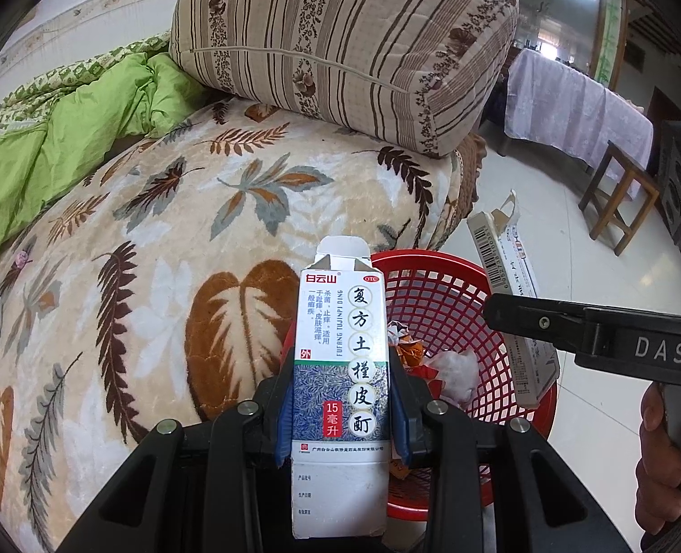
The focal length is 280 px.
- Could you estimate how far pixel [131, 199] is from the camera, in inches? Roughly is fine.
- Close to 12 inches.
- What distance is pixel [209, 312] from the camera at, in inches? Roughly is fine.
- Approximately 8 inches.
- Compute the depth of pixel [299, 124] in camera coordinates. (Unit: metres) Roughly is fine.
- About 0.46 metres from the camera.
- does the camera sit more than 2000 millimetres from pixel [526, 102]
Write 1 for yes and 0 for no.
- 0
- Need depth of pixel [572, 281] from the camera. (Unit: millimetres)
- 773 millimetres or so.
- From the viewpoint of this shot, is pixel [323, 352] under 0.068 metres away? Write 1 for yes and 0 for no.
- 0
